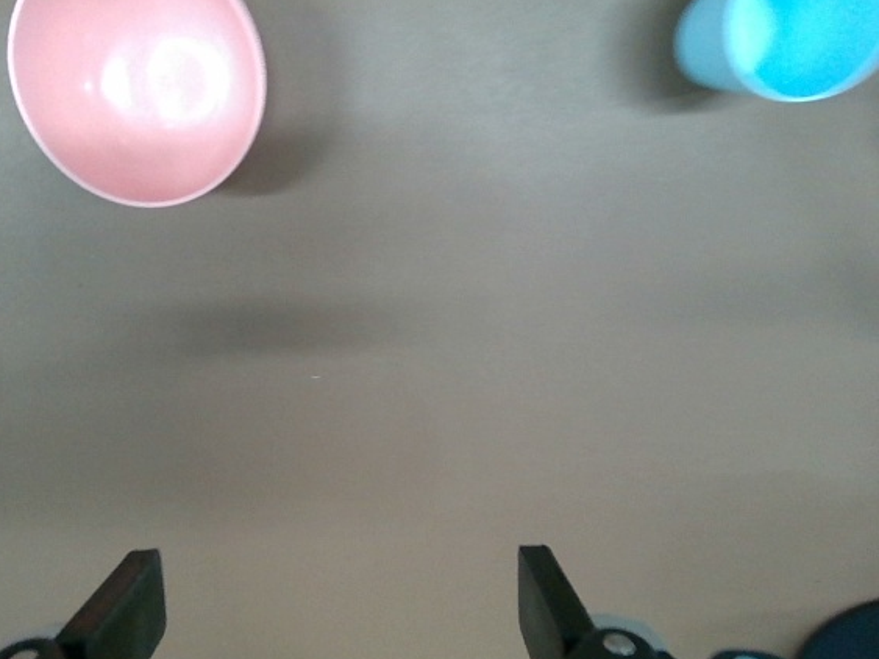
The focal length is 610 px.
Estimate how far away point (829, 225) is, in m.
0.385
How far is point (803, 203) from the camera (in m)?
0.382
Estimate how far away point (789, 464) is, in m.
0.443
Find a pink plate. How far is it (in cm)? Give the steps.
Pixel: (138, 60)
Opposite edges: (11, 82), (264, 82)
Size in the image = 264 - 11 = 253 px
Physical size ≈ 14.0 cm
Distance from the camera = focal length * physical size / size in the image = 610 * 14.0 / 253 = 33.8 cm
